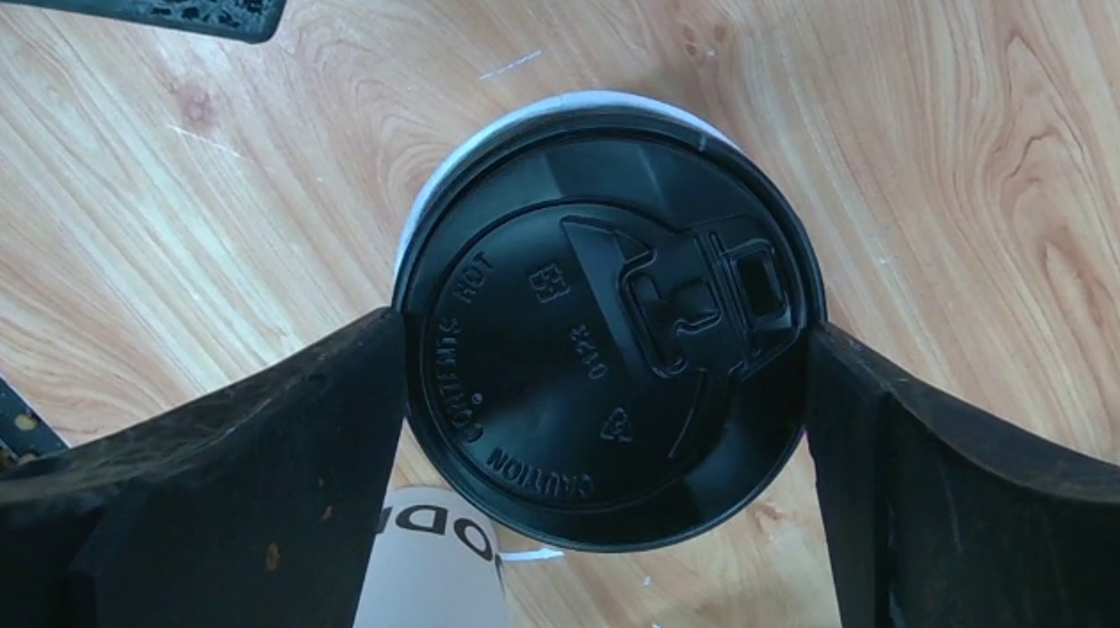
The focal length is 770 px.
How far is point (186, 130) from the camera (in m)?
0.253
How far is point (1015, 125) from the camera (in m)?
0.288
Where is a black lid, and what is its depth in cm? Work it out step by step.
Pixel: (611, 297)
Endpoints: (564, 543), (644, 113)
Size in pixels = √((644 - 564)² + (543 - 113)²) = 437 px
True size ≈ 8.2 cm
Depth = focal length × true size / size in pixels = 770 × 8.2 / 437 = 14.4 cm
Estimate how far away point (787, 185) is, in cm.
28.3
